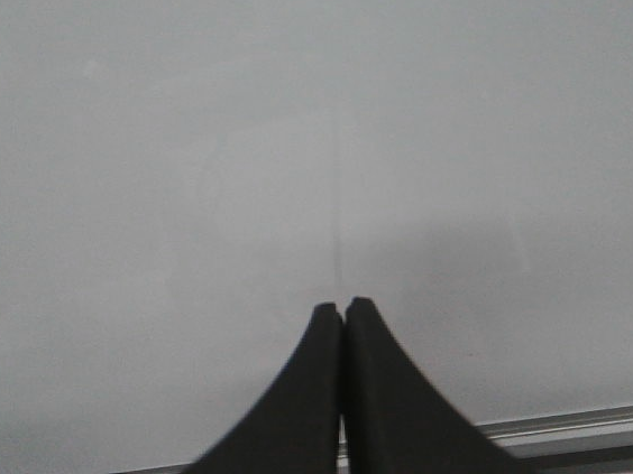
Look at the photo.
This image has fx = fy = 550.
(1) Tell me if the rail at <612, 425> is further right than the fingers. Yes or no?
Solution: yes
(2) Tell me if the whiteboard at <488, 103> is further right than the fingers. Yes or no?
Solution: yes
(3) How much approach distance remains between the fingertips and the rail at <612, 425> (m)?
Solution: About 0.080 meters, forward only.
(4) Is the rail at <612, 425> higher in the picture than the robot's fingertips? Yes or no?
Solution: No.
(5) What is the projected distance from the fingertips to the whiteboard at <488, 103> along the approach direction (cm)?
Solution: Something like 9.5 centimeters.
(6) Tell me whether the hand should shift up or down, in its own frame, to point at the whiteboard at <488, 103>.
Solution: It's up in the gripper's frame.
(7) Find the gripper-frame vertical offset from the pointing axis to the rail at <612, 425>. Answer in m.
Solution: Go 0.098 meters down.
